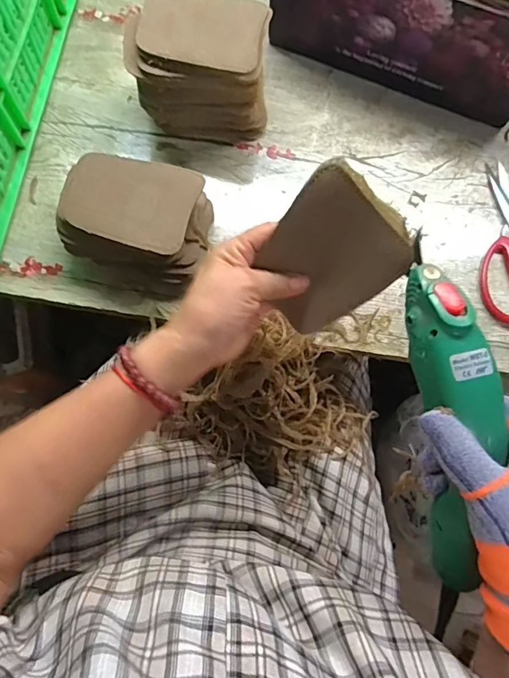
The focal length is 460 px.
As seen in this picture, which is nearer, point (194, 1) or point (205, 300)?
point (205, 300)

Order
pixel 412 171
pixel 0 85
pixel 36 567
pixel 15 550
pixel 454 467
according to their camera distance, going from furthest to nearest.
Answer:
1. pixel 412 171
2. pixel 0 85
3. pixel 36 567
4. pixel 15 550
5. pixel 454 467

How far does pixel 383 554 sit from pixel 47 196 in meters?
0.52

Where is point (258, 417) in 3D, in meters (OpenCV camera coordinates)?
(0.004, 0.077, 0.446)

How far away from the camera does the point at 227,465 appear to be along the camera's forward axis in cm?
46.1

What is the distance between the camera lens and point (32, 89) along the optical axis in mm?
513

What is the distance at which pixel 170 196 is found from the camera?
0.42 m

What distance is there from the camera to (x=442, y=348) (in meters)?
0.27

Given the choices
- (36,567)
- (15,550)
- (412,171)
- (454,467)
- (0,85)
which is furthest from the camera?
(412,171)

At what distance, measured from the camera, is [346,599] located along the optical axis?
0.29 m

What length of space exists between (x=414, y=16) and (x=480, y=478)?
1.506ft

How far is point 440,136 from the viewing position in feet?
1.78

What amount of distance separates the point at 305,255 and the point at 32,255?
300 mm

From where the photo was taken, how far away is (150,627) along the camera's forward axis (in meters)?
0.23

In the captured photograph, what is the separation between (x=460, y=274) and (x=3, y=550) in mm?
478

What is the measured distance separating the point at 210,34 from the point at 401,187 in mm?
255

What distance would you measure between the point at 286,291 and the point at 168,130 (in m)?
0.29

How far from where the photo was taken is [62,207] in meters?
0.43

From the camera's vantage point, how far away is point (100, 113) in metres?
0.53

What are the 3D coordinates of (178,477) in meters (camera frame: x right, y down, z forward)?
(-0.071, 0.130, 0.432)

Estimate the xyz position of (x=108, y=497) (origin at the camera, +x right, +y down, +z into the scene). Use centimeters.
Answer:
(-12.9, 13.9, 40.4)

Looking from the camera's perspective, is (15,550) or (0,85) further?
(0,85)
